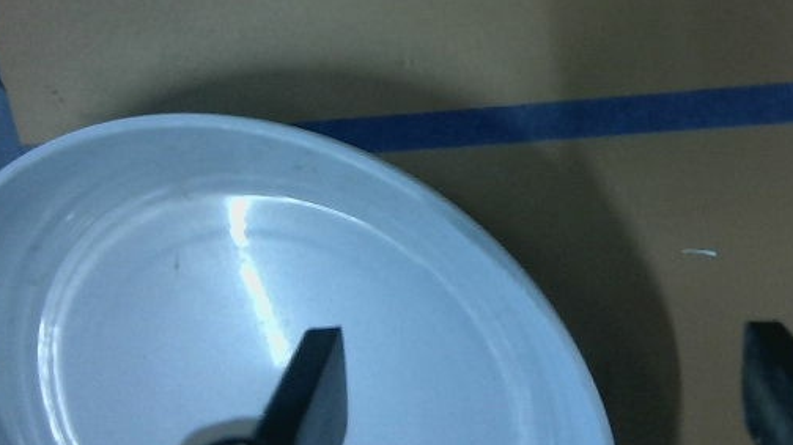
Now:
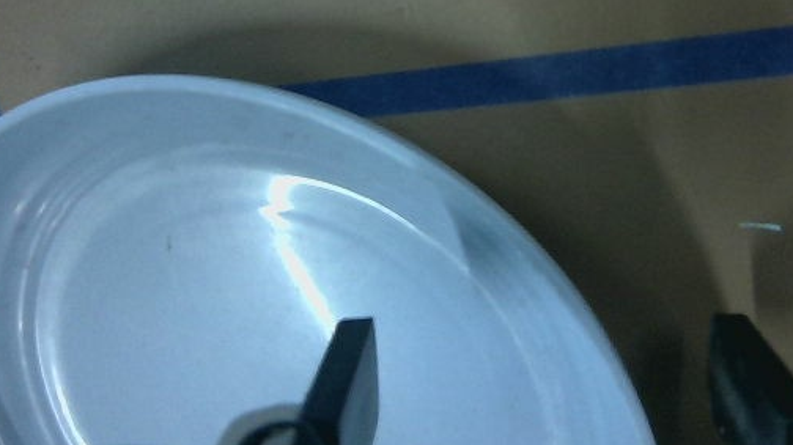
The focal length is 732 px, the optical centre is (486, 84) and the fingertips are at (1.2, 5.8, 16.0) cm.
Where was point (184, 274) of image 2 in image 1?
[189, 291]
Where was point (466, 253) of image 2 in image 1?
[451, 272]
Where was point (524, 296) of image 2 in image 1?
[501, 310]
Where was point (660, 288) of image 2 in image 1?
[615, 304]
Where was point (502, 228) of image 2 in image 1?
[487, 251]
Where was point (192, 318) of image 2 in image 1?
[194, 331]
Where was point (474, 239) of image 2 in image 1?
[459, 260]
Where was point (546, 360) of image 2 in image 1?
[517, 366]
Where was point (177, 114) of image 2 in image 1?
[200, 147]
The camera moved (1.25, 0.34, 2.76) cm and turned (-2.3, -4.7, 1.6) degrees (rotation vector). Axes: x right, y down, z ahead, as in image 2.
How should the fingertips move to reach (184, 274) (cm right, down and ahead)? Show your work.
Same point in image 1: (189, 291)
Lens distortion: small
Corrected for the turn = (189, 291) rotated by (2.3, 4.7, -1.6) degrees = (265, 261)
Parallax in x = 265 - 184 = 81 px
Pixels from centre = 265 - 486 = -221 px
Depth = (focal length * move right - pixels from centre * move ahead) / parallax = (732 * 1.25 - (-221) * 2.76) / 81 = (915 - (-609.96)) / 81 = 1524.96 / 81 = 18.8 cm
Right of the camera = (x - centre x) * depth / focal length = (184 - 486) * 18.8 / 732 = -7.8 cm
Down from the camera = (y - centre y) * depth / focal length = (274 - 84) * 18.8 / 732 = 4.9 cm
From the fingertips = (right, down, depth) - fingertips = (-7.8, 4.9, 18.8) - (1.2, 5.8, 16.0) = (-9.0, -0.9, 2.8) cm
Between the fingers? no
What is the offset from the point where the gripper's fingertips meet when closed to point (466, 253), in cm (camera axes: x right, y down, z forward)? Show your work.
Same point in image 1: (451, 272)
Lens distortion: small
Corrected for the turn = (451, 272) rotated by (2.3, 4.7, -1.6) degrees = (516, 241)
Parallax in x = 516 - 466 = 50 px
Pixels from centre = 516 - 486 = 30 px
Depth = (focal length * move right - pixels from centre * move ahead) / parallax = (732 * 1.25 - 30 * 2.76) / 50 = (915 - 82.8) / 50 = 832.2 / 50 = 16.6 cm
Right of the camera = (x - centre x) * depth / focal length = (466 - 486) * 16.6 / 732 = -0.5 cm
Down from the camera = (y - centre y) * depth / focal length = (253 - 84) * 16.6 / 732 = 3.8 cm
From the fingertips = (right, down, depth) - fingertips = (-0.5, 3.8, 16.6) - (1.2, 5.8, 16.0) = (-1.7, -2.0, 0.6) cm
Between the fingers? no
